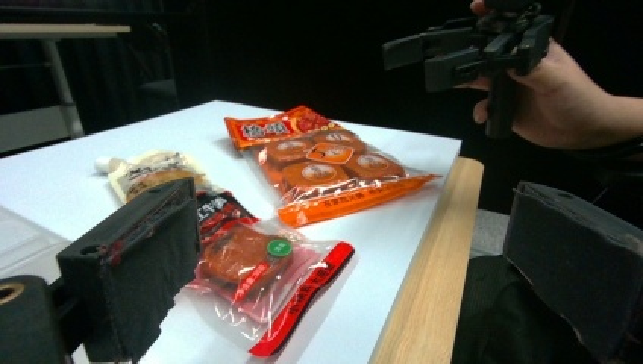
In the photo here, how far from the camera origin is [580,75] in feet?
0.953

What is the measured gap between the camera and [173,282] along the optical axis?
0.077 metres

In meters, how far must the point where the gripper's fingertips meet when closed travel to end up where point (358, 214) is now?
0.210

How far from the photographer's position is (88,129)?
2.151 metres

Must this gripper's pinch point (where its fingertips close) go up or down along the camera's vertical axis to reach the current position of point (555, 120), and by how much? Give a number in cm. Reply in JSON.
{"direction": "up", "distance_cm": 6.6}

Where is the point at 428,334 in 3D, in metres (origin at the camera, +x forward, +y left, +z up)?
(0.223, -0.073, -0.104)

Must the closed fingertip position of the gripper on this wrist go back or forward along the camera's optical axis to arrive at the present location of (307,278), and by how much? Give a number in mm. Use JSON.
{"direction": "forward", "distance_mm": 110}

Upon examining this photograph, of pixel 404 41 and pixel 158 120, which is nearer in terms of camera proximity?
pixel 404 41

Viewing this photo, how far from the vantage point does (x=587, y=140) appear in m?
0.316

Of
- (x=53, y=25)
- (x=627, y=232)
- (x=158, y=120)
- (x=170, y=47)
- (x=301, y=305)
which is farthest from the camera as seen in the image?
(x=170, y=47)

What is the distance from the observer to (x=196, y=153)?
0.442m

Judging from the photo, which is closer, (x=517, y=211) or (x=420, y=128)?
(x=517, y=211)

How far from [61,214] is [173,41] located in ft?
4.458

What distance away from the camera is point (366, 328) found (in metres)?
0.203

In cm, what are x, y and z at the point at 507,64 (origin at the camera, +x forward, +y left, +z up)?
(24.1, -13.7, 8.7)

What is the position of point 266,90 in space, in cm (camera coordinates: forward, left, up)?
(142.1, 23.9, 39.9)

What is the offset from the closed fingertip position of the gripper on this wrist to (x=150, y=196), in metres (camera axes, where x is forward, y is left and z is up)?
(-0.035, 0.050, 0.004)

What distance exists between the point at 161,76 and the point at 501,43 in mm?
2687

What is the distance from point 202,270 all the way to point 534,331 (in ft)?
0.694

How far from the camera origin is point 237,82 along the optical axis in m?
1.486

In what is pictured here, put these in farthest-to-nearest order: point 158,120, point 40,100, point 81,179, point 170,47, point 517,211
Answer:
point 40,100
point 170,47
point 158,120
point 81,179
point 517,211

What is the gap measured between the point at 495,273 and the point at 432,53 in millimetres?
216

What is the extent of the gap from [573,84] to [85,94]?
2.525 meters

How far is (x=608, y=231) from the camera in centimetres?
6.6

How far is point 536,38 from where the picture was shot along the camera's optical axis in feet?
0.819

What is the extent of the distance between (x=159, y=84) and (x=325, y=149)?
1.757 m
